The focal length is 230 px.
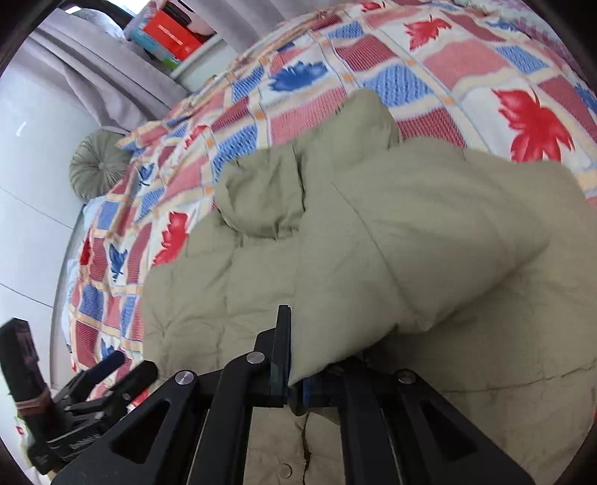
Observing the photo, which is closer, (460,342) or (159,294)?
(460,342)

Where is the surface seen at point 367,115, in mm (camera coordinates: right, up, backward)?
(67, 126, -171)

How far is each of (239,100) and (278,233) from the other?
0.342 meters

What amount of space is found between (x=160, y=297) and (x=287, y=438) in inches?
10.33

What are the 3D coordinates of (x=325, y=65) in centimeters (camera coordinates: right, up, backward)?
(6.4, 37.6, -33.7)

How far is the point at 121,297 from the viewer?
1.535 feet

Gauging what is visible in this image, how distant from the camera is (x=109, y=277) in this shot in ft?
1.760

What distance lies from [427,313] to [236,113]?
0.453 m

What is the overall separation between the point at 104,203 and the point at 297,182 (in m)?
0.741

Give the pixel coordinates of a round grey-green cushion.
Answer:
(99, 164)

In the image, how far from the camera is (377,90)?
0.257m

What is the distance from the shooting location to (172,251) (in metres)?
0.404

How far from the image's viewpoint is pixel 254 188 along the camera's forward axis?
9.51 inches

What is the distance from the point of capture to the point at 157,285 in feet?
1.015

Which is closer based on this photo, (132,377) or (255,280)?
(132,377)

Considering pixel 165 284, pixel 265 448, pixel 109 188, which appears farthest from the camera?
pixel 109 188

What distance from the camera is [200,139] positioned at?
0.428 metres

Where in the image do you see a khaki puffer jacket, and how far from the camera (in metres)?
[209, 291], 0.247 metres

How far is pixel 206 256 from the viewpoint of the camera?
0.277 m
